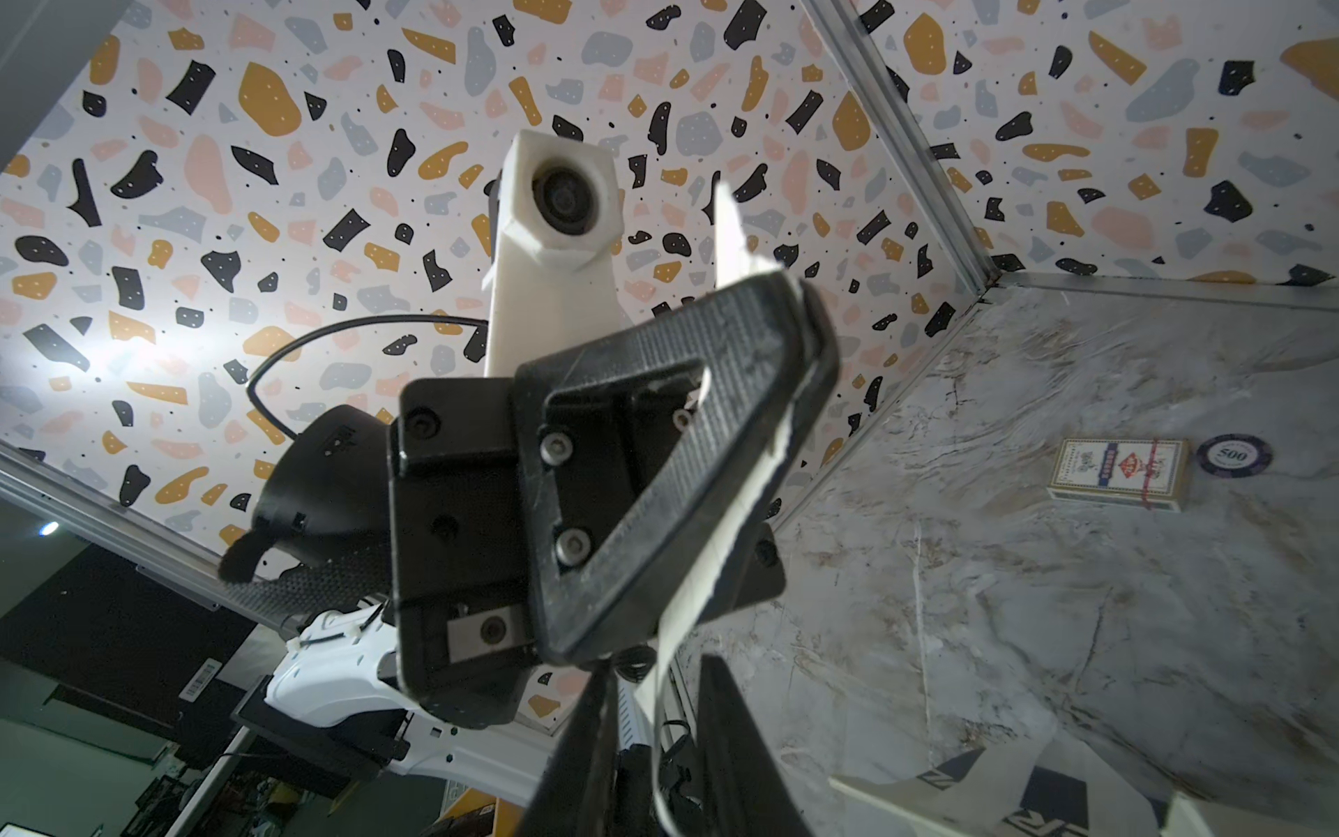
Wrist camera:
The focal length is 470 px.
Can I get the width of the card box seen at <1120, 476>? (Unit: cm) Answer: approximately 5.8 cm
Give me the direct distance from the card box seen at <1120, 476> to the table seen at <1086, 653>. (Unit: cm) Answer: approximately 15.0 cm
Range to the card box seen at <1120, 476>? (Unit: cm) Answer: approximately 41.8 cm
